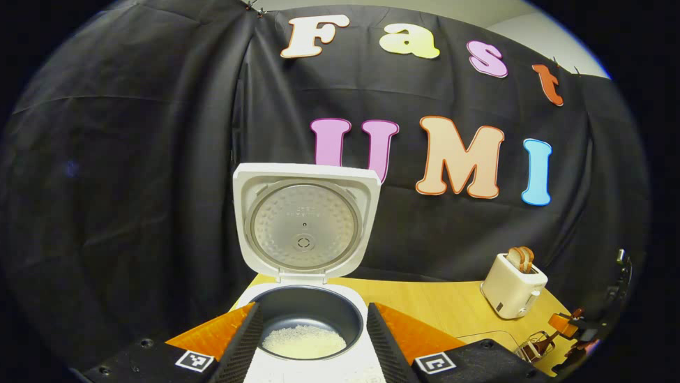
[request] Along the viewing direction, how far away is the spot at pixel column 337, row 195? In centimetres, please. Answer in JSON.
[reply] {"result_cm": 33.7}
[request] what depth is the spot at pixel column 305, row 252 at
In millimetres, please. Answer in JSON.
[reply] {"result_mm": 370}
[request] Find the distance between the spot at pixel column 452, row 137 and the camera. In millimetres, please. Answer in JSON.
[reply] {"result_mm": 645}
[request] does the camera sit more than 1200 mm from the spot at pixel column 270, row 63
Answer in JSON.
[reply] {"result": false}
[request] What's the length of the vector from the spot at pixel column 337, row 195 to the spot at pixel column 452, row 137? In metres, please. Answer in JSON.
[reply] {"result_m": 0.527}
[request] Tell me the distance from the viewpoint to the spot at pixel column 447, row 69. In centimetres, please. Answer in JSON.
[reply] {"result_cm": 61.0}
